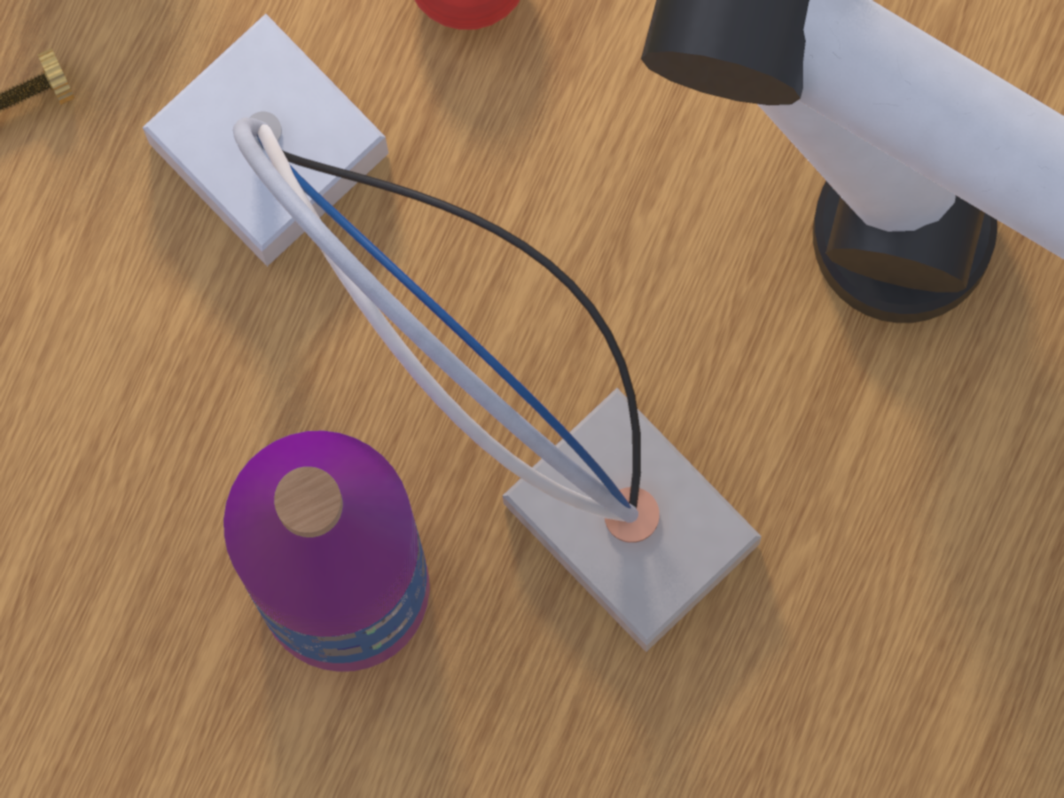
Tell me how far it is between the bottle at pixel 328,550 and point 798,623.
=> The distance is about 0.36 m.
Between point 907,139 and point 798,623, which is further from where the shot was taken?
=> Point 798,623 is the farther one.
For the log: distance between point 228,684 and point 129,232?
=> roughly 0.24 m
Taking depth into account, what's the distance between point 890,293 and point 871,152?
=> My estimate is 0.22 m.
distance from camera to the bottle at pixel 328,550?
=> Close to 2.23 m.
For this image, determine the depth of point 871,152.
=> I'd say 2.28 m.
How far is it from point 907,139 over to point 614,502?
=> About 0.36 m, straight-line.
